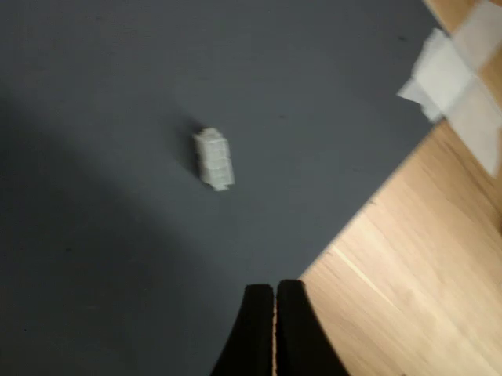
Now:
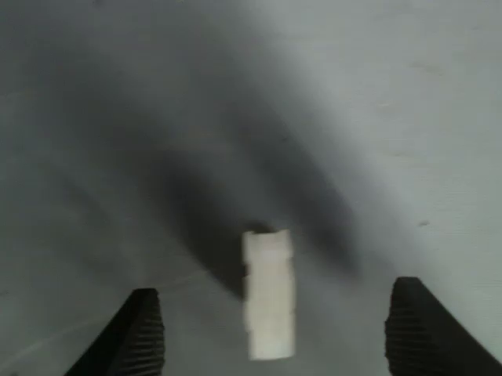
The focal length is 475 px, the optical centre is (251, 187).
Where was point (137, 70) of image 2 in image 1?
[133, 55]
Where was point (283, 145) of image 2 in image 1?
[216, 90]
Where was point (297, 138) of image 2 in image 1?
[223, 85]
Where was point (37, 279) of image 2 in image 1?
[83, 190]
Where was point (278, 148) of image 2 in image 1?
[214, 92]
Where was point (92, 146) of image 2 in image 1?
[112, 102]
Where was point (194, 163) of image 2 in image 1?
[170, 105]
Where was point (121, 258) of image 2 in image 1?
[134, 169]
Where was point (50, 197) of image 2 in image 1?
[89, 136]
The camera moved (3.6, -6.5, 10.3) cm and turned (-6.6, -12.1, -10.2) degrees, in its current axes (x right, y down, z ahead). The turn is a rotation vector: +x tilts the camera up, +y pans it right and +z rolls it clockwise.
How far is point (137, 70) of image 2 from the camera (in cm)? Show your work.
Same point in image 1: (133, 55)
Lens distortion: small
With the camera's turn undone = (133, 55) rotated by (6.6, 12.1, 10.2) degrees = (263, -12)
Disparity in x = 263 - 137 = 126 px
Pixels from centre = 263 - 251 = 12 px
Depth = (focal length * move right - pixels from centre * move ahead) / disparity = (475 * 3.6 - 12 * 10.3) / 126 = (1710 - 123.6) / 126 = 1586.4 / 126 = 12.6 cm
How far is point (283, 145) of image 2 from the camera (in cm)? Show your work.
Same point in image 1: (216, 90)
Lens distortion: small
With the camera's turn undone = (216, 90) rotated by (6.6, 12.1, 10.2) degrees = (341, 34)
Disparity in y = 34 - 145 = -111 px
Pixels from centre = 34 - 187 = -153 px
Depth = (focal length * move down - pixels from centre * move ahead) / disparity = (475 * (-6.5) - (-153) * 10.3) / (-111) = (-3087.5 - (-1575.9)) / (-111) = -1511.6 / (-111) = 13.6 cm
